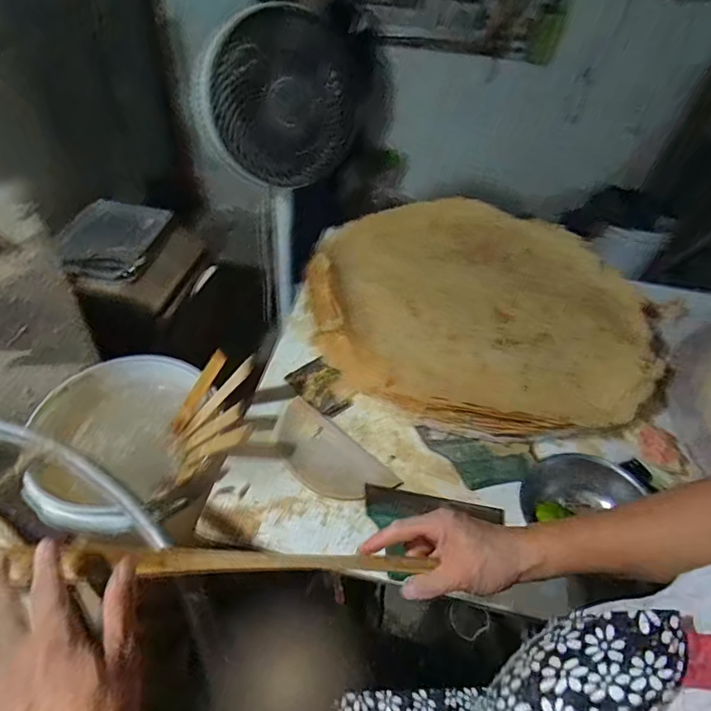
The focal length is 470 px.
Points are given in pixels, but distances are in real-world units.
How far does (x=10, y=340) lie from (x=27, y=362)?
50 millimetres

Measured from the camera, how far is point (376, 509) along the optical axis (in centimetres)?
64.8

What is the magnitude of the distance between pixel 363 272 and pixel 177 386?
41.8 centimetres

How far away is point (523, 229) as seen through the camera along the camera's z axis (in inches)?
41.73

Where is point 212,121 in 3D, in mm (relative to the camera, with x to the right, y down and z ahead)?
(-249, -408, 808)

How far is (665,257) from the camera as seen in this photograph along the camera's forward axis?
1.99m

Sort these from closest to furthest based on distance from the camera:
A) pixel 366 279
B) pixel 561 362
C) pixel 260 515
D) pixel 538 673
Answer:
pixel 538 673
pixel 260 515
pixel 561 362
pixel 366 279

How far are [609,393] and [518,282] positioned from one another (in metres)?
0.30

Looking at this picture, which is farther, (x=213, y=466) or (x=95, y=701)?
(x=213, y=466)

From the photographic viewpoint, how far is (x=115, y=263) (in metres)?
0.85

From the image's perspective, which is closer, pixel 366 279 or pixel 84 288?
pixel 366 279

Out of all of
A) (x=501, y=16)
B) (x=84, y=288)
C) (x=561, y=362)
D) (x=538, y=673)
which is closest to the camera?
(x=538, y=673)

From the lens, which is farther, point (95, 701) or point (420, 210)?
point (420, 210)

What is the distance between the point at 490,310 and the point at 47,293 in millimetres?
778

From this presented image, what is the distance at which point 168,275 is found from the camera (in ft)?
4.00

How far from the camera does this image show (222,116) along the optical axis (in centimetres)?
80.1

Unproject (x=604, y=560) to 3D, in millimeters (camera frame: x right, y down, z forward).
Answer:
(203, 168, 389)

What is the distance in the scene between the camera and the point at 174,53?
1.99m

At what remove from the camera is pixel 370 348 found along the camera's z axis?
803 millimetres

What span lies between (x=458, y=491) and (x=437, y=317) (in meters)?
0.33

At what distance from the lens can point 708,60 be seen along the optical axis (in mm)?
1723

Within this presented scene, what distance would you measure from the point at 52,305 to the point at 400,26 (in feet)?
5.94

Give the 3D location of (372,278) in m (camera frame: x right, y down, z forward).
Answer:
(0.035, -0.155, 0.943)
